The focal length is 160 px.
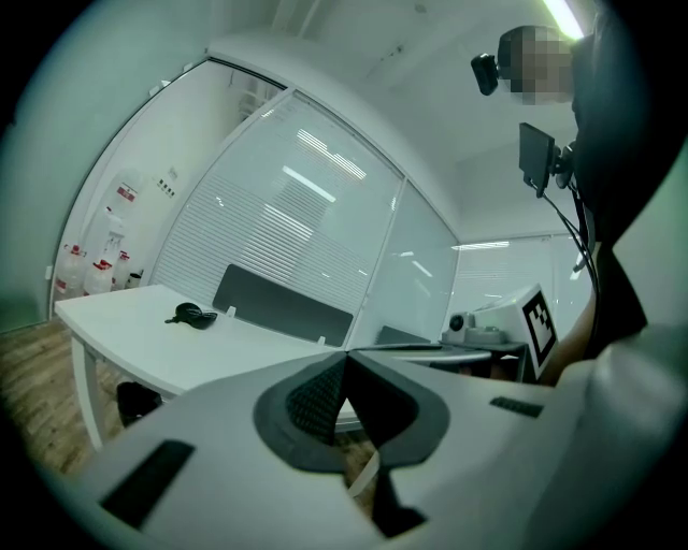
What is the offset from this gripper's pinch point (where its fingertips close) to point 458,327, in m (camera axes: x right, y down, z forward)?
(0.109, 0.000, 0.032)

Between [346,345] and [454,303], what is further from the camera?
[454,303]

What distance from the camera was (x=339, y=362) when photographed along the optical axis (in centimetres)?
9.5

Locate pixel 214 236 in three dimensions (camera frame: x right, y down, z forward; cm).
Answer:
(-63.9, -18.8, 66.3)

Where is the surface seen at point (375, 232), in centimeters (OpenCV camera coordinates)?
(23.2, -31.4, 116.1)

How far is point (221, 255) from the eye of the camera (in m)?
0.69

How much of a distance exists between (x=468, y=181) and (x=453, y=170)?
412 mm

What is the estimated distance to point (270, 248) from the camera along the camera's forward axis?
31.77 inches

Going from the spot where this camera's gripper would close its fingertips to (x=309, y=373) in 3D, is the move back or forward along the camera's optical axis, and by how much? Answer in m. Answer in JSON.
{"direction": "back", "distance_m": 0.038}

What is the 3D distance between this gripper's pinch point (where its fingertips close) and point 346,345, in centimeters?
100.1

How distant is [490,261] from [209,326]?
260.0 cm

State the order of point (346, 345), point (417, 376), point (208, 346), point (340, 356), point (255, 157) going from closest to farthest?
1. point (417, 376)
2. point (340, 356)
3. point (208, 346)
4. point (255, 157)
5. point (346, 345)

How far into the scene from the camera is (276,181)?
2.649 feet

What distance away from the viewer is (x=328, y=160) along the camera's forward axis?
0.96 meters

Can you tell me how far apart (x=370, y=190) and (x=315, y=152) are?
0.48 meters

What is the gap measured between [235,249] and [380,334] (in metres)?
1.11

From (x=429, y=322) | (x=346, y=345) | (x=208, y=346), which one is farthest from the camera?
(x=429, y=322)

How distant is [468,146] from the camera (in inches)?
67.49

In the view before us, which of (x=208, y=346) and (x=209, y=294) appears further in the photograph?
(x=209, y=294)

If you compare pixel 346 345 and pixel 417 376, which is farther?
pixel 346 345

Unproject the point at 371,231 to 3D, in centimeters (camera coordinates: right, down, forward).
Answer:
(19.7, -31.6, 114.0)

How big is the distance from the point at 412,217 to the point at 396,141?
2.661ft

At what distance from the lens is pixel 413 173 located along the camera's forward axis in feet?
4.57

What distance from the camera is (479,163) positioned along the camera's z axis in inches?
74.96

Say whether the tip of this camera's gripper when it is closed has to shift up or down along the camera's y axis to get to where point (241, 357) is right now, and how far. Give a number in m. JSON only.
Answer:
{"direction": "down", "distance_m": 0.205}

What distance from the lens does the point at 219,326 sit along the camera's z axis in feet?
1.76

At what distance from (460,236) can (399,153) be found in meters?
1.36
